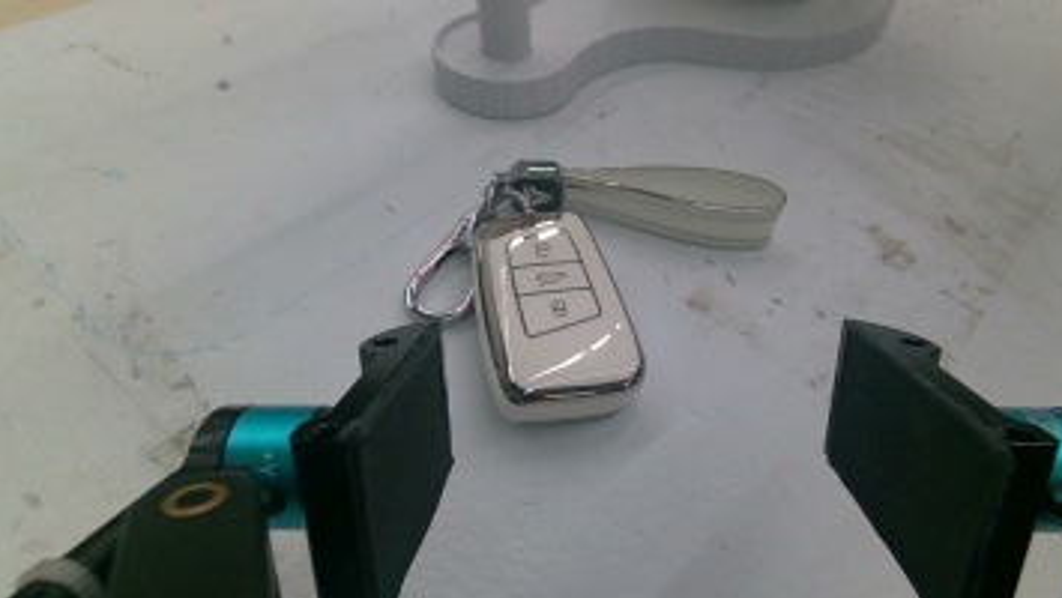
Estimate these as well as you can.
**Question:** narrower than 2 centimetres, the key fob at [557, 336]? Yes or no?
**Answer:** No.

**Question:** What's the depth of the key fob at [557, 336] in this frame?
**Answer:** Somewhere near 17.0 centimetres.

